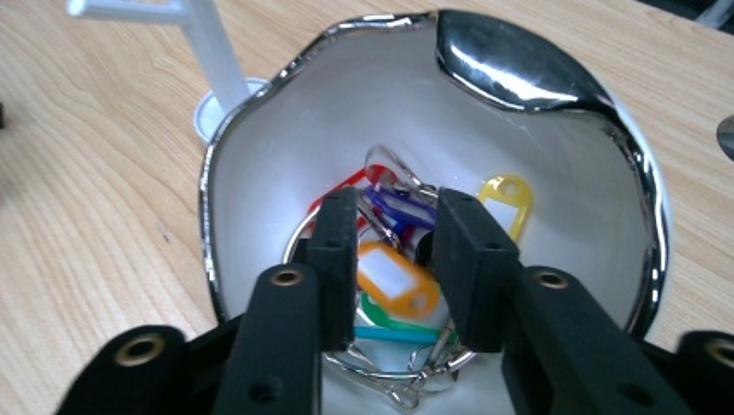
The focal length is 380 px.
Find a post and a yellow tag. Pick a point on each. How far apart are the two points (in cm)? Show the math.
Post: pixel (213, 45), depth ≈ 18.3 cm
Yellow tag: pixel (506, 203), depth ≈ 15.1 cm
Gap in the image plane ≈ 15.2 cm
Depth gap = 18.3 − 15.1 = 3.2 cm
Straight-line distance = √(gap in the image plane² + depth gap²) = √(15.2² + 3.2²) = 15.5 cm
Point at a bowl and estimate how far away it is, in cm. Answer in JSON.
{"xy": [262, 173], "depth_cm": 14.3}
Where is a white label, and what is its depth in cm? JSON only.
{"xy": [393, 282], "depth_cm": 14.5}
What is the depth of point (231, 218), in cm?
13.1
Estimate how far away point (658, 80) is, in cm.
23.9
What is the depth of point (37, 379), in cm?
17.5
